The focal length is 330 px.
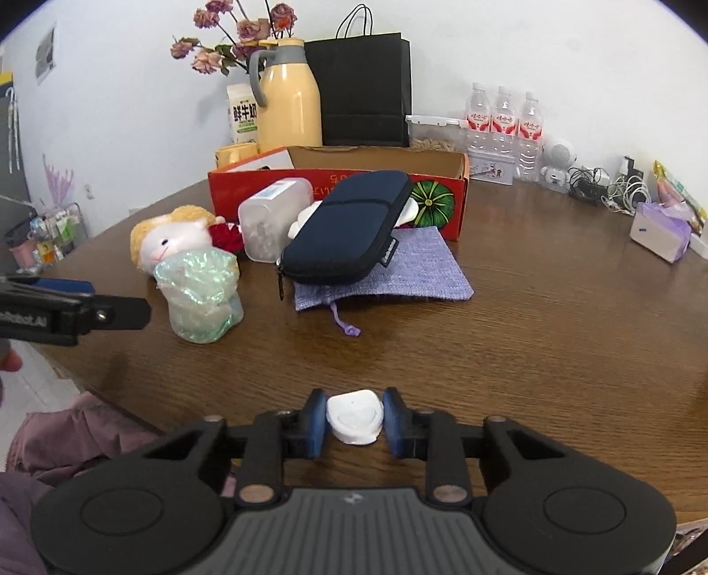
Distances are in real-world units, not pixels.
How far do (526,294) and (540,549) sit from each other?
0.263 metres

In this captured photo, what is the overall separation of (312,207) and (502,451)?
293 millimetres

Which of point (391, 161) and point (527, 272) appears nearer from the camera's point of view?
point (527, 272)

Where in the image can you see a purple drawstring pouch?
(385, 274)

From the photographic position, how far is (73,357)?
8.06 inches

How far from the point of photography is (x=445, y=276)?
265 mm

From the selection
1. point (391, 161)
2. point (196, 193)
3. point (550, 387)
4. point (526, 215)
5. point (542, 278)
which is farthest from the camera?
point (196, 193)

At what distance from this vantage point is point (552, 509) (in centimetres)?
4.2

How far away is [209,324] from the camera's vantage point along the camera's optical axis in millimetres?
209

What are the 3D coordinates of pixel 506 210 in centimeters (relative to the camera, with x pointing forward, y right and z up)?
(47.4, 24.0, 12.6)

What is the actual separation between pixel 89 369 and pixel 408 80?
784 millimetres

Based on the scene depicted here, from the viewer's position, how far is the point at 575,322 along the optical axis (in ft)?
0.745

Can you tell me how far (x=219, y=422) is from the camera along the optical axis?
8.2 cm

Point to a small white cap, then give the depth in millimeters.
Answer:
[354,415], 140 millimeters

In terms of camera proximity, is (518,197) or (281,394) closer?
(281,394)

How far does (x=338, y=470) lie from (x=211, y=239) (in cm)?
24.7

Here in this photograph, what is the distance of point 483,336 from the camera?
0.712 feet

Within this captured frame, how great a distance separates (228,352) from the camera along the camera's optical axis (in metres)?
0.208

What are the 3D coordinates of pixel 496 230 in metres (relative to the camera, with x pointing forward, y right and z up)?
(0.393, 0.181, 0.076)
